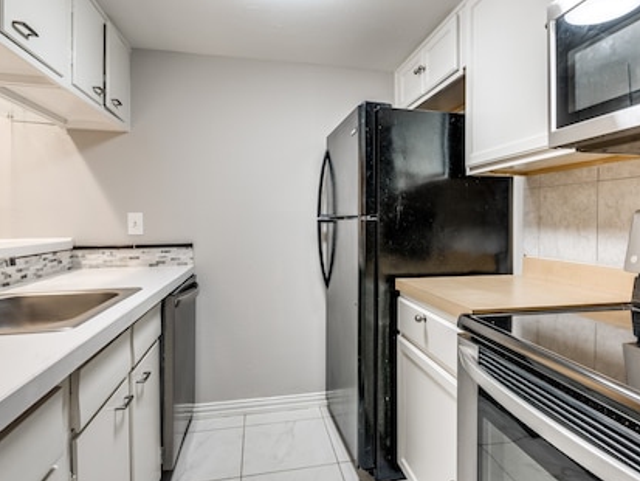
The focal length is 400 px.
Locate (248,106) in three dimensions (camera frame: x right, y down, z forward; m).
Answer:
(-0.42, -0.82, 2.42)

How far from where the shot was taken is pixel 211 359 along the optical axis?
97.7 inches

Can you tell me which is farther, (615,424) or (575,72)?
(575,72)

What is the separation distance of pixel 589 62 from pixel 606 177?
0.57m

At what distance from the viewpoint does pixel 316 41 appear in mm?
2121

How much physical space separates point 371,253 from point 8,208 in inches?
77.2

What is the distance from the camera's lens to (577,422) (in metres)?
0.68

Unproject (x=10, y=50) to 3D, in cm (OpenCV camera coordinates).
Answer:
(-91, -57, 122)

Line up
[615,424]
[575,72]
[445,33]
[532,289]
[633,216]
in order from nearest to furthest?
1. [615,424]
2. [575,72]
3. [633,216]
4. [532,289]
5. [445,33]

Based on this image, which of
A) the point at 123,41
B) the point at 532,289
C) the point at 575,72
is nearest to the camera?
the point at 575,72

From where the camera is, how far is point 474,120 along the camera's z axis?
160cm

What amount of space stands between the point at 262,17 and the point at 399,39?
0.73m

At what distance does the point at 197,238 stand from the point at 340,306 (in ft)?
3.14

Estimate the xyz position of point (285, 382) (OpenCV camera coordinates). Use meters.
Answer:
(-0.20, 0.87, 2.55)

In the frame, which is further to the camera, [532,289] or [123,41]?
[123,41]

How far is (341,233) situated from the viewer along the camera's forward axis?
2.00 meters

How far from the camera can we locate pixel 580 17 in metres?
0.93

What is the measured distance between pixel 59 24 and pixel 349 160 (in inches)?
48.0

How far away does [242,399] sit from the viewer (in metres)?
2.51

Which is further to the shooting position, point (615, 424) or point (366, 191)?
point (366, 191)

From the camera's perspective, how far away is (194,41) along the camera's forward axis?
2.19 metres

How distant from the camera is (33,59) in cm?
133

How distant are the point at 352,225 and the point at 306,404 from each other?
1335mm
